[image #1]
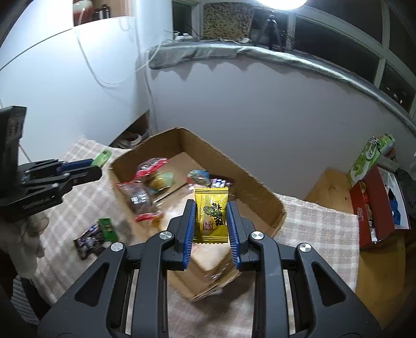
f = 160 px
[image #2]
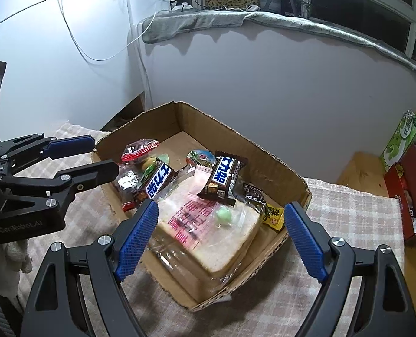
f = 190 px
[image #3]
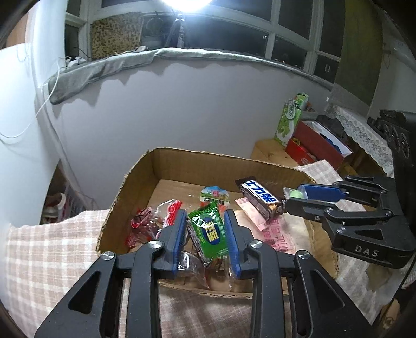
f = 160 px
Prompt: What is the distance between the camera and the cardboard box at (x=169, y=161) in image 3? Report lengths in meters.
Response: Approximately 0.24 m.

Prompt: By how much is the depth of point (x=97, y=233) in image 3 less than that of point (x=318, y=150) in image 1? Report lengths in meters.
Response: 0.42 m.

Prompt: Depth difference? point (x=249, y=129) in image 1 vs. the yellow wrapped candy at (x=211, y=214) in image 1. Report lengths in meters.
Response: Approximately 0.56 m.

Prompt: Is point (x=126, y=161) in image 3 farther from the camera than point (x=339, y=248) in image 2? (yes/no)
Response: Yes.

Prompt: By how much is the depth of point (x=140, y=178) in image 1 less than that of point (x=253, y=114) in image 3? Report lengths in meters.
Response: 0.46 m.

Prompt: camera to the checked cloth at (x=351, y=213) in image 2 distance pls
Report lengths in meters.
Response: Approximately 0.20 m.

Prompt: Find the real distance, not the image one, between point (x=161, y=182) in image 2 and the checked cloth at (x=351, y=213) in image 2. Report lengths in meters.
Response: Approximately 0.27 m.

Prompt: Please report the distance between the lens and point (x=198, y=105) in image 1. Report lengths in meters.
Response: Approximately 0.69 m.

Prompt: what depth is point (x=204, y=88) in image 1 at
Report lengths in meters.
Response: Approximately 0.62 m.

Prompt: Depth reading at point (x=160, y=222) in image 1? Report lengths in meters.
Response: Approximately 0.20 m.

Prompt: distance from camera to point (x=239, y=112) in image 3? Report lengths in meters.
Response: Approximately 0.68 m.

